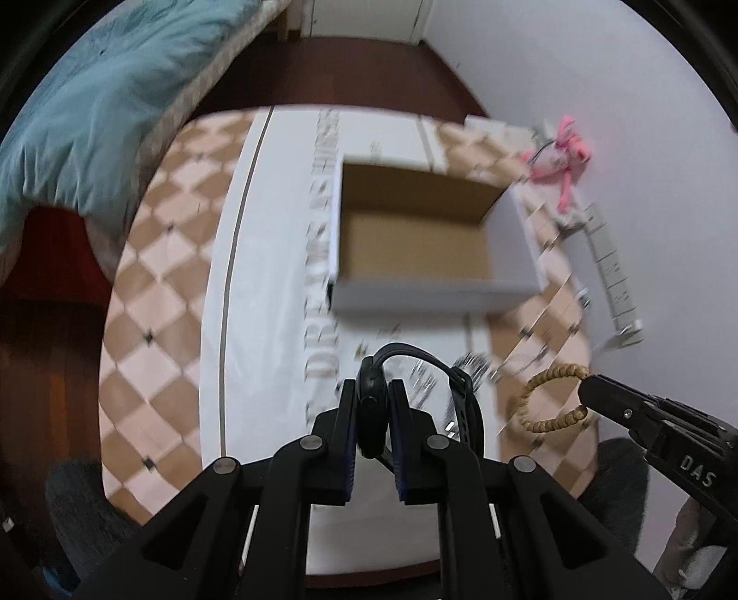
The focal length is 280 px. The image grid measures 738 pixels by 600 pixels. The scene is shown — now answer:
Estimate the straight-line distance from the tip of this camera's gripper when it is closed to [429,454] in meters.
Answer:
0.063

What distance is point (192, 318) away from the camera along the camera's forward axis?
0.222 metres

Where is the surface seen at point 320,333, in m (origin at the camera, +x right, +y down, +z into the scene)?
(-0.044, 0.017, 0.240)

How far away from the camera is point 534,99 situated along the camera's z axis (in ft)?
2.398

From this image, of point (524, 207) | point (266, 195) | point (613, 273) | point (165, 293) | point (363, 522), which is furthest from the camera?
point (613, 273)

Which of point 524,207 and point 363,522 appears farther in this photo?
point 524,207

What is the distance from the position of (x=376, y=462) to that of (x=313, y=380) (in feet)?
0.285

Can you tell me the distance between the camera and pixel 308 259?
0.259 metres

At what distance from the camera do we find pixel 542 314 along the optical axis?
0.288 m

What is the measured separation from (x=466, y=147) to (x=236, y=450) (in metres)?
0.475

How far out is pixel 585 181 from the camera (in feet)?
2.103

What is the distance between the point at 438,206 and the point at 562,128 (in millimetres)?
778

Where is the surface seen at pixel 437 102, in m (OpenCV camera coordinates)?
(0.346, -1.114, 1.158)

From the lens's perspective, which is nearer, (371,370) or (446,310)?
(371,370)

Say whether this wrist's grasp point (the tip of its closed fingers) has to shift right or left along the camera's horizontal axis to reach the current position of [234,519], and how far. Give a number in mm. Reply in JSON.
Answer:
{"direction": "left", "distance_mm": 33}

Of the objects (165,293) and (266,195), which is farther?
(266,195)

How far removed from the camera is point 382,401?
0.098 m

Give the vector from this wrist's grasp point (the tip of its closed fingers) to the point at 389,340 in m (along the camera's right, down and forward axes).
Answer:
(0.017, -0.011, 0.118)

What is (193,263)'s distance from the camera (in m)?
0.237

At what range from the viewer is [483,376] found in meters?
0.252

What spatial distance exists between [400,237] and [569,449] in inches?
12.38

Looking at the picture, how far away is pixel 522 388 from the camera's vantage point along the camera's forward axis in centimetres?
25.5

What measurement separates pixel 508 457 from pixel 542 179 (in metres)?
0.892

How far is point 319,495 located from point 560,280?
373mm

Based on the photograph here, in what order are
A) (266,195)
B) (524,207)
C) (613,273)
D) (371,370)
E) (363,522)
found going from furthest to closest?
1. (613,273)
2. (524,207)
3. (266,195)
4. (363,522)
5. (371,370)

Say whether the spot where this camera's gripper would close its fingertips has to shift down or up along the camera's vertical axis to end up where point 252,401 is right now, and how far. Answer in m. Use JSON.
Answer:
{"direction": "down", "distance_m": 0.037}

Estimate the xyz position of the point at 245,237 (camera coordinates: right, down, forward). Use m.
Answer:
(-0.125, -0.076, 0.255)
